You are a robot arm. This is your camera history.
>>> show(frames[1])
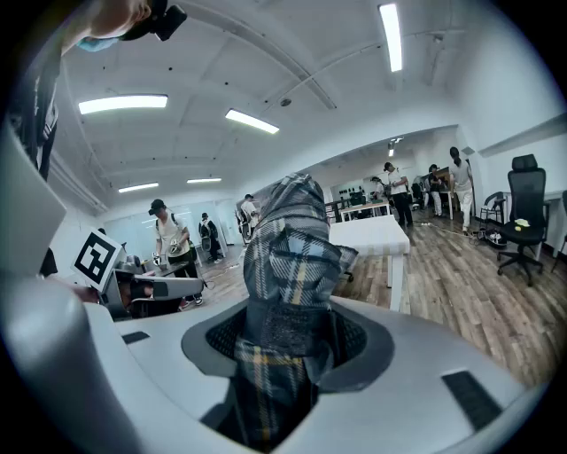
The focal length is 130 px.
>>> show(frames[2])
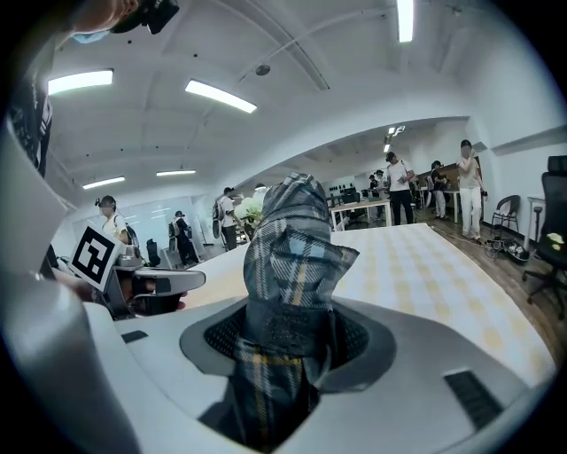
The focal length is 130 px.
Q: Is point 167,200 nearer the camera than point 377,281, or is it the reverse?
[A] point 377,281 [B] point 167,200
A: [A] point 377,281
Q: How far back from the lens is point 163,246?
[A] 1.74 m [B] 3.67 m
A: [B] 3.67 m
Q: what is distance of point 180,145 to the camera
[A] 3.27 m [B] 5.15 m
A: [A] 3.27 m
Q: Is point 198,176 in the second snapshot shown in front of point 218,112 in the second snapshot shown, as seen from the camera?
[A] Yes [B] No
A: [B] No
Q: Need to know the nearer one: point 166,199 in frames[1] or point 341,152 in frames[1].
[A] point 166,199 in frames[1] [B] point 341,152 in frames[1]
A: [B] point 341,152 in frames[1]
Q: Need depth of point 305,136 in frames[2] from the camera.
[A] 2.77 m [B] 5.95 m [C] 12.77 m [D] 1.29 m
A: [A] 2.77 m
